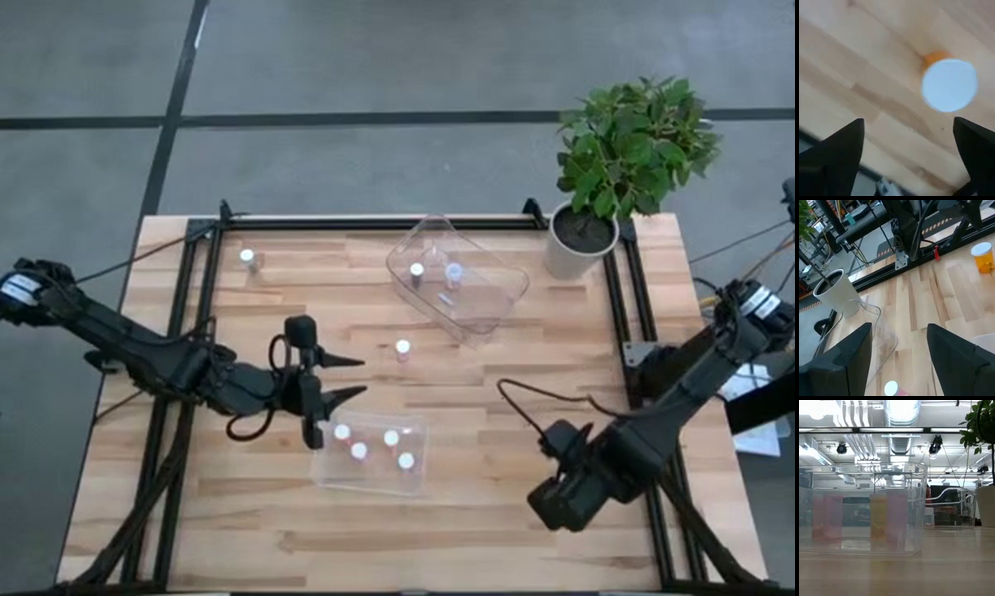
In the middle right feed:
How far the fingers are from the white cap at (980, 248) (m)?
0.425 m
